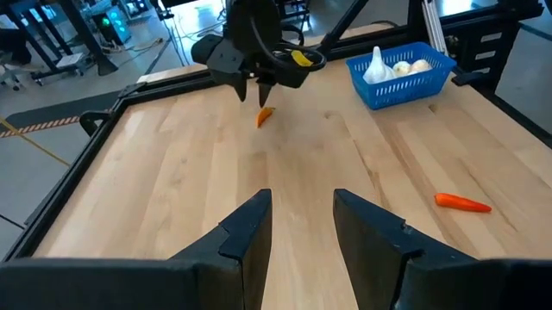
the blue basket near (410,87) distance from lens ... 0.464 meters
TCP line-up move for the blue basket near (410,87) ... right by 0.209 meters / up by 0.008 meters
sideways offset of the carrot near (447,201) from fingertips ... right by 0.183 meters
